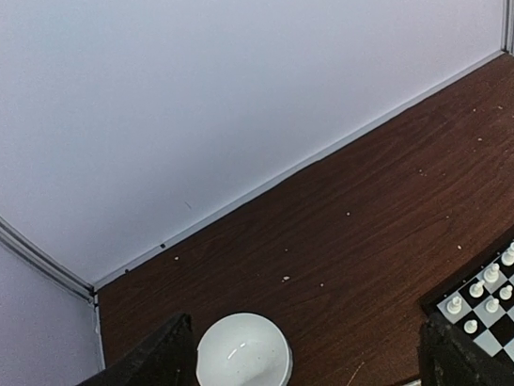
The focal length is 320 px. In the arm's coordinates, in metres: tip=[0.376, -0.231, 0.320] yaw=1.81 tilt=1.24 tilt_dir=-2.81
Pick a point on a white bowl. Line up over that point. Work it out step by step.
White bowl: pixel (242, 350)
Spot straight below the gripper: below the picture
Gap right in the picture ~ -0.158 m
Gap up in the picture ~ 0.064 m
Picture right, in the arm's axes = (cos(yaw), sin(yaw)) = (cos(1.81), sin(1.81)) = (-0.237, 0.972)
Picture up, in the arm's axes = (-sin(yaw), cos(yaw)) = (-0.972, -0.237)
Move = gap right * picture right + gap up * picture up = -0.158 * (-0.237, 0.972) + 0.064 * (-0.972, -0.237) = (-0.025, -0.169) m
New position = tip + move = (0.376, -0.231) + (-0.025, -0.169) = (0.351, -0.400) m
Length of the move = sqrt((-0.025)**2 + (-0.169)**2) = 0.171 m
Lined up to begin with (within 0.02 m)? 0.171 >= 0.02, so no
